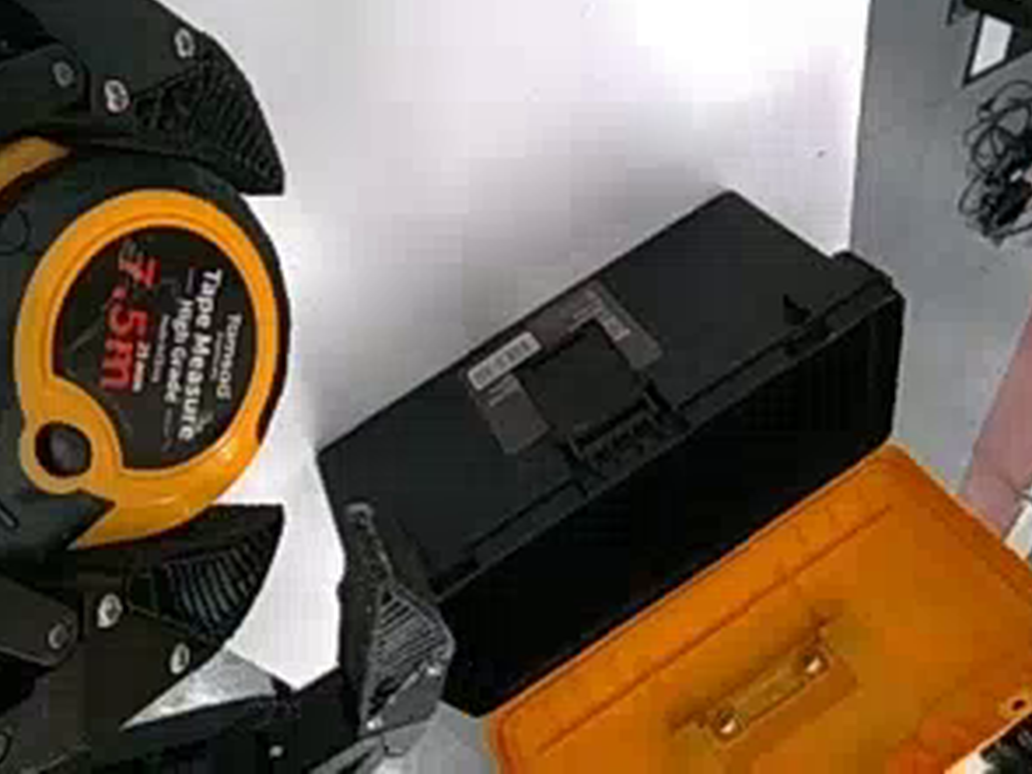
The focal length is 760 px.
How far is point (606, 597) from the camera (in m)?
0.55
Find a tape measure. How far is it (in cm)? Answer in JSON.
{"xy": [120, 348], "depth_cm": 13.1}
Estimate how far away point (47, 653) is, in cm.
10.9
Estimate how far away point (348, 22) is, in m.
0.34
